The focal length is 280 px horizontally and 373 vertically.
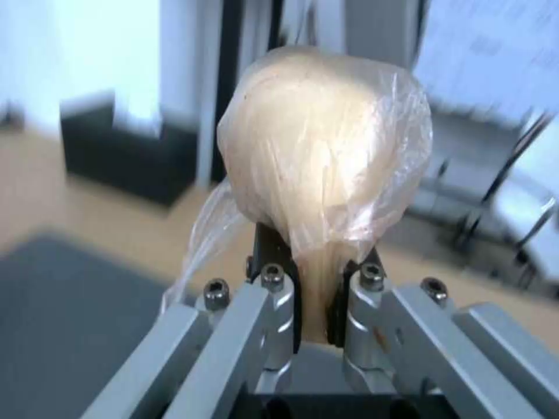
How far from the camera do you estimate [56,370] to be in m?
0.270

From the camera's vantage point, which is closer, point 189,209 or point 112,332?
point 112,332

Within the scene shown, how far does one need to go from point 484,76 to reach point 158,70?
2.497 meters

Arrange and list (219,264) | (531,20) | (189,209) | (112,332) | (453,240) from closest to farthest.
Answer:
(112,332) → (219,264) → (189,209) → (531,20) → (453,240)

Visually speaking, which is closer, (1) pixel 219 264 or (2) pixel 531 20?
(1) pixel 219 264

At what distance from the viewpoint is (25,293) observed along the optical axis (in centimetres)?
32.2

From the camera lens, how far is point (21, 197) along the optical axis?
441mm

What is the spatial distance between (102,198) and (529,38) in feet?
9.122

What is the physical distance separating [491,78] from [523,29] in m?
0.285

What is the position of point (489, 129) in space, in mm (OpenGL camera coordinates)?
(1832, 507, -2446)

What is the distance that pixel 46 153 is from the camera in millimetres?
553

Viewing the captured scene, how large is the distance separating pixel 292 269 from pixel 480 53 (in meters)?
2.682

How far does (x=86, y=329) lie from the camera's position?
30.6 centimetres

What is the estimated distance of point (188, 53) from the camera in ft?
2.048

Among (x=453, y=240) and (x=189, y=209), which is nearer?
(x=189, y=209)

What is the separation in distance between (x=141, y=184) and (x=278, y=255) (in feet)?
1.432

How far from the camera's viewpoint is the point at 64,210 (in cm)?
44.2

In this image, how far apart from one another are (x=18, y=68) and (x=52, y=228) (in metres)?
0.363

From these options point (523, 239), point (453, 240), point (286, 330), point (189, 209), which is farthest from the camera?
point (453, 240)

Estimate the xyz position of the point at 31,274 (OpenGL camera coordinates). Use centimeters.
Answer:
(-30.2, -6.2, -34.2)

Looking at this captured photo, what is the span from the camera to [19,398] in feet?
0.814

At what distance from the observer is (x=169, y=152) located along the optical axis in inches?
18.09

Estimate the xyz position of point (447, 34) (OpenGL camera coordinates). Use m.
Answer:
(1.263, 0.976, -2.118)
